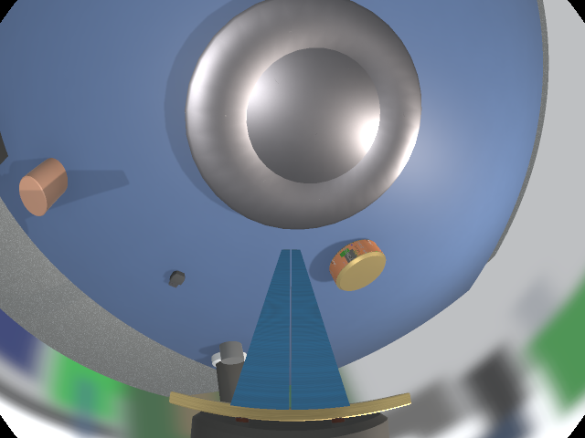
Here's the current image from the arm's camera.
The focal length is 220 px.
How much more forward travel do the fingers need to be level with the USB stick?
4.4 cm
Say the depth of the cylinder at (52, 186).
11.4 cm
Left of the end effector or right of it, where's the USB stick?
Left
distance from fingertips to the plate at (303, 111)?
12.6 cm
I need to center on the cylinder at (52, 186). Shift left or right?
Left
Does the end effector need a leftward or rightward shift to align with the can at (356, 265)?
Right
